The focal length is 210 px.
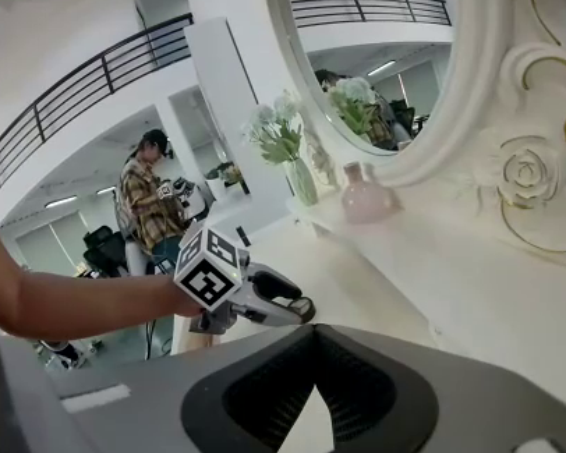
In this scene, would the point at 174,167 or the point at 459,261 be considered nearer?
the point at 459,261

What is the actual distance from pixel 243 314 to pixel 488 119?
1.269 feet

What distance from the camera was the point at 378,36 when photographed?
2692 millimetres

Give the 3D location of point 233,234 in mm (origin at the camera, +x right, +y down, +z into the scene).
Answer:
(-319, 54, 1361)

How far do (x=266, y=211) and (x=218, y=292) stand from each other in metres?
1.12

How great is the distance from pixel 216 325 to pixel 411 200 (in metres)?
0.37

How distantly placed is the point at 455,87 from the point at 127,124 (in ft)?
13.12

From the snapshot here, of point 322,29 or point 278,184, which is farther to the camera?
point 322,29

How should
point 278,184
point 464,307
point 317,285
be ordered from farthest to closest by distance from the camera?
point 278,184 > point 317,285 > point 464,307

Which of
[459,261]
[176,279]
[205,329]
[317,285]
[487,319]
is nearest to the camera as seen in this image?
[487,319]

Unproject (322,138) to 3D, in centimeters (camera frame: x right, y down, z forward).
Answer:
(9.4, -21.7, 48.8)

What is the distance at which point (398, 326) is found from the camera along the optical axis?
254 millimetres

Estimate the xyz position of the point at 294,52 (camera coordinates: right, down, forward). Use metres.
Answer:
(0.016, -0.453, 0.454)

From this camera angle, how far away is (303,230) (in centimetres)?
66.5

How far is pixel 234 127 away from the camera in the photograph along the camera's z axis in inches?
46.30

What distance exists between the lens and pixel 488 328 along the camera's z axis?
11.5 cm

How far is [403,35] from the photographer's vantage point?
271.4cm

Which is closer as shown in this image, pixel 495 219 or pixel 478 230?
pixel 495 219

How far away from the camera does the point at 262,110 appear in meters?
0.46

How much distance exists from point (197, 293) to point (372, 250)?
0.25m

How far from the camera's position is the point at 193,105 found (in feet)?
10.72

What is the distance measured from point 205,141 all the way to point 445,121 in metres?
4.25

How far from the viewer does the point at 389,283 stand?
12.95 inches
